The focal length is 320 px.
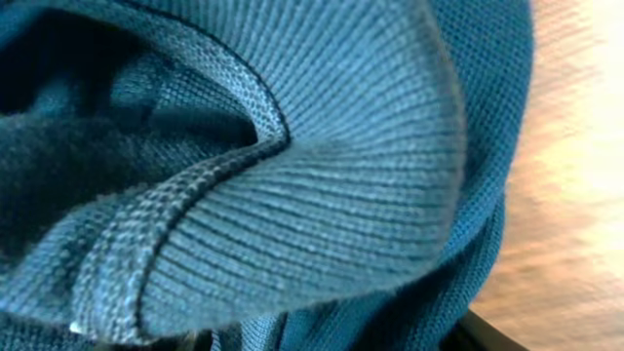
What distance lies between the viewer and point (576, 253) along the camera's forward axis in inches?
3.35

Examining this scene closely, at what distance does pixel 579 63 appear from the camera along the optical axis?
77 mm

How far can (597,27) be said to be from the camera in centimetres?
7.5

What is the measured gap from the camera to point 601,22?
7.5cm

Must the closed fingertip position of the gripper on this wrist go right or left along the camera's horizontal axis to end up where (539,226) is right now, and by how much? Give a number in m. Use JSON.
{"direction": "right", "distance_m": 0.063}

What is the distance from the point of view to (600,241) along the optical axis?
83 mm

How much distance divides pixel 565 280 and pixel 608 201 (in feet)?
0.08

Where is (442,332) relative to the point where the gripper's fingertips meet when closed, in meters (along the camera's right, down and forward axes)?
(0.027, -0.002, -0.032)

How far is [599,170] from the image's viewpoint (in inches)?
3.16

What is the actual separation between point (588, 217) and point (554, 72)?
3.9 centimetres

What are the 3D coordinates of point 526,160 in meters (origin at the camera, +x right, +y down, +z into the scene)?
(0.057, -0.004, 0.084)

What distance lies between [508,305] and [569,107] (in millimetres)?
57

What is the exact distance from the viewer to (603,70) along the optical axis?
76 millimetres

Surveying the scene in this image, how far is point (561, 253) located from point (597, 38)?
0.182ft

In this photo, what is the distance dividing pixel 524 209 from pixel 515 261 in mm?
16

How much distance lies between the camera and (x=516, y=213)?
8.7cm

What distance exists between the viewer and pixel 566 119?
0.08 m

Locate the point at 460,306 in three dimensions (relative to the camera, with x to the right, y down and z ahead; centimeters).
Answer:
(3.0, 2.6, 6.4)

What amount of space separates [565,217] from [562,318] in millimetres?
30

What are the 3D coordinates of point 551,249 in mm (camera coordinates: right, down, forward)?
(66, 20, 86)

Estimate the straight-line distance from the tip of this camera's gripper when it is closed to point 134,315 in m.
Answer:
0.05
